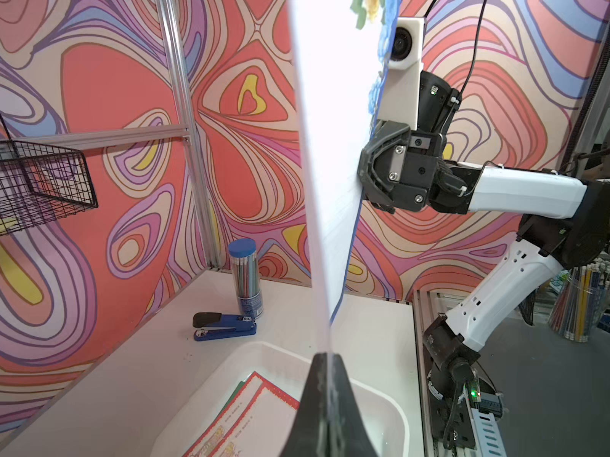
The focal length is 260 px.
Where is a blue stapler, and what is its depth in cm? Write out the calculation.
Position in the image: (217, 326)
Edges: (193, 326), (256, 326)
Span in pixels = 256 - 193 = 63 px
Actual span ≈ 15.3 cm
Depth = focal length × actual span / span in pixels = 260 × 15.3 / 63 = 63.1 cm
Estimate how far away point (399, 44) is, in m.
0.21
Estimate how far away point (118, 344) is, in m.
0.65
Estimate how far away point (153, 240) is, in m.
0.76
